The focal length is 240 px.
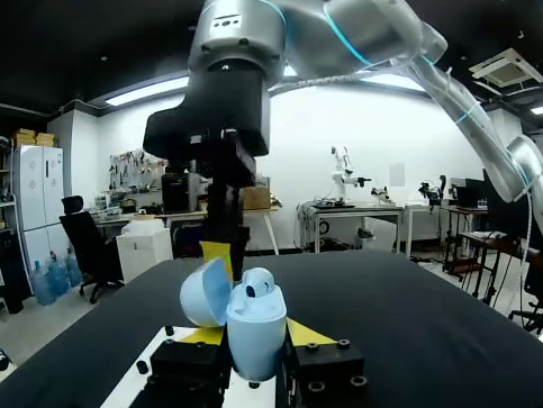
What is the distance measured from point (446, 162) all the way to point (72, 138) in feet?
18.981

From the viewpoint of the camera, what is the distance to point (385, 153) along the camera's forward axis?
10.050 feet

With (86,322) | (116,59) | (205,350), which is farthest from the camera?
(116,59)

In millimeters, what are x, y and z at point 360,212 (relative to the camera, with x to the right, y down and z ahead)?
(843, 71, 2148)

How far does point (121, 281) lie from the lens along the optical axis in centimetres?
207.3

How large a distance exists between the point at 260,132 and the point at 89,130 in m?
4.204

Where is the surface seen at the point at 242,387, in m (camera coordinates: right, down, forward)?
(-0.026, 0.168, 0.170)

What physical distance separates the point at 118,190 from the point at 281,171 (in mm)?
2449

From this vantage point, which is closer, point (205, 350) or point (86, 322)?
point (205, 350)

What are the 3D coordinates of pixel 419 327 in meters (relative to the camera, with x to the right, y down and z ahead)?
(0.207, 0.161, 0.245)

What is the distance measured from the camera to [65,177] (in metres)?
2.495

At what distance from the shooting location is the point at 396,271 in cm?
46.4

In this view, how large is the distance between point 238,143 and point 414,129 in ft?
12.497

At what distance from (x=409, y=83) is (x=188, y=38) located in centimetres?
318.7

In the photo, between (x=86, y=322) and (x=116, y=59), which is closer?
(x=86, y=322)

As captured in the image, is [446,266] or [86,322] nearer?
[86,322]

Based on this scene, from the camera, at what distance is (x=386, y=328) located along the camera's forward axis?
0.260 m

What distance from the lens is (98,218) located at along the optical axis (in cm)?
263.7

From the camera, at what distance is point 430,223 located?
318.5 cm

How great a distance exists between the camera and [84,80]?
2.511 meters

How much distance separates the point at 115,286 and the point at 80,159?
2.105 m

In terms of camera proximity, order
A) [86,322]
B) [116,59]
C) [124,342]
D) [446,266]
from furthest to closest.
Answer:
[116,59] > [446,266] > [86,322] > [124,342]

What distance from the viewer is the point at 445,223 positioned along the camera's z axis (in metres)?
3.068
